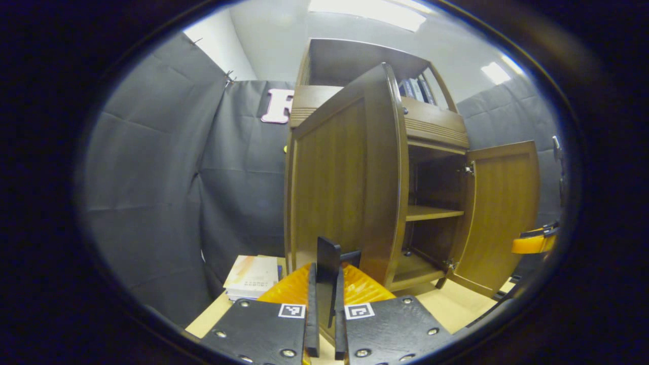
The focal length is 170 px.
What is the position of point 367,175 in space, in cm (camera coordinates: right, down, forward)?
(4.2, -1.1, 15.2)

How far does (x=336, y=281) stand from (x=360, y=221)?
7.5cm

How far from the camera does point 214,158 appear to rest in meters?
0.79

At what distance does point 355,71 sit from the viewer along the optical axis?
0.62 meters

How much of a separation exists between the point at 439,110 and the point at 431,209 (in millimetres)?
347

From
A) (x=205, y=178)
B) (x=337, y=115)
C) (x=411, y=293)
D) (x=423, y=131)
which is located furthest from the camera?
(x=205, y=178)

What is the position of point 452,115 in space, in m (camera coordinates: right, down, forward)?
(0.374, -0.229, 0.319)

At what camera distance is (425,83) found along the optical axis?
50.6 centimetres

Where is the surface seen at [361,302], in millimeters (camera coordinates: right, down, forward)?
(22, 77, 68)

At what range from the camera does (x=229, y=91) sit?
819 millimetres

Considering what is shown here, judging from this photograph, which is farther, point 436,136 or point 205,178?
point 205,178

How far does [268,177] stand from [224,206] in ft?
1.05

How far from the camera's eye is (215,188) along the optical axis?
77.6 centimetres

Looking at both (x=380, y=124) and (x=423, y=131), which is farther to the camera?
(x=423, y=131)

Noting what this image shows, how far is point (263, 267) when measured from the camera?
51.7 cm

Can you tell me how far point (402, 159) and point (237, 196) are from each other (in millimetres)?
895

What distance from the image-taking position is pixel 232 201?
31.83 inches

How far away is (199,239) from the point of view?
658 millimetres

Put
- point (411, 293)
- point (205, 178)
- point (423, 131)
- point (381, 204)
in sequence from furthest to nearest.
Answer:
point (205, 178) > point (411, 293) > point (423, 131) > point (381, 204)

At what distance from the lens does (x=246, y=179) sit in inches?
33.31

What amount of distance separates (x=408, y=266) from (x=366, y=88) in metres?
0.68

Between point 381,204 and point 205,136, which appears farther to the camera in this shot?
point 205,136

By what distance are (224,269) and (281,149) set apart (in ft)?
3.06
